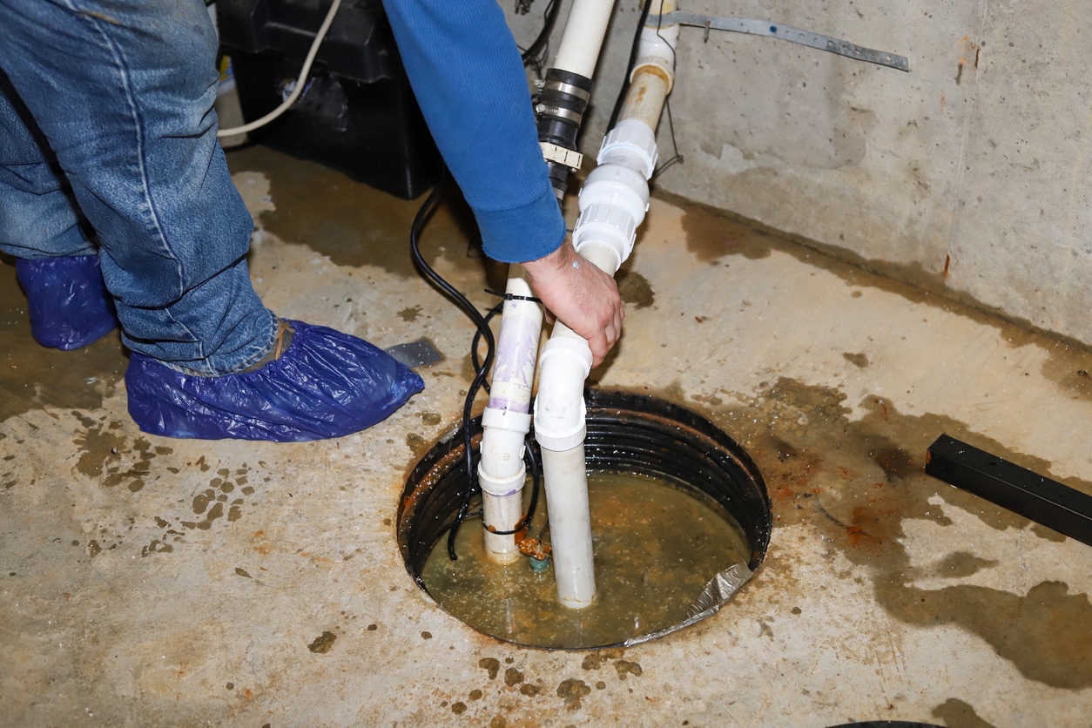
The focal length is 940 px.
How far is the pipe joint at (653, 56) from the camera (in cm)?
201.6
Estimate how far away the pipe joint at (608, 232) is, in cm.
161.1
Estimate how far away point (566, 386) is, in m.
1.43
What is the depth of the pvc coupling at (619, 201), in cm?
167.3
